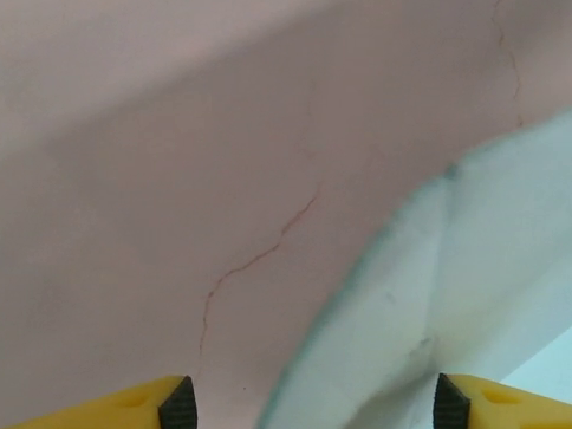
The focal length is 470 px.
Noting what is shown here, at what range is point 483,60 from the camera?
0.265 m

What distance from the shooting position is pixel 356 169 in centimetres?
23.5

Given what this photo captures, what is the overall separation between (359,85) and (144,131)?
116 millimetres

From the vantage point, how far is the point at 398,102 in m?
0.251

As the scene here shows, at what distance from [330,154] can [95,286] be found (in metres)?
0.128

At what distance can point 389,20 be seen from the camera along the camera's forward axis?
0.895 ft

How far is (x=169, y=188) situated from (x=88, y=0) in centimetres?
12.8

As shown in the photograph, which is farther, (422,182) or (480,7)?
(480,7)

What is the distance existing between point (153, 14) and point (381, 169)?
15.5cm

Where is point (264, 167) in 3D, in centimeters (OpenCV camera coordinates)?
(-1.1, -2.3, 23.4)

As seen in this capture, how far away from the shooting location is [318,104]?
249mm

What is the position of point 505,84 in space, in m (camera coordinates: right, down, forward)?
(0.125, -0.074, 0.259)

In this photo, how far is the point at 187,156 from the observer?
234 mm

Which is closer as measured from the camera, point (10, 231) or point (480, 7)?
point (10, 231)

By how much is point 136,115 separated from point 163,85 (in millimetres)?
22

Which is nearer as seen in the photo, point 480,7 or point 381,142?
point 381,142

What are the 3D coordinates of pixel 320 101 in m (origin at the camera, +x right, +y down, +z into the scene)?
(0.019, -0.061, 0.250)

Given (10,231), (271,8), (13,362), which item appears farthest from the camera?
(271,8)

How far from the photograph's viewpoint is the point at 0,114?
0.239 metres

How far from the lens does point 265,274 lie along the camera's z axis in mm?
213

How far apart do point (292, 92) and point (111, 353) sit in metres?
0.155

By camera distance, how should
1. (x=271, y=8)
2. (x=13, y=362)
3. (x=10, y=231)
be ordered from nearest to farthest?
(x=13, y=362), (x=10, y=231), (x=271, y=8)

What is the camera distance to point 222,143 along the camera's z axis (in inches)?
9.35
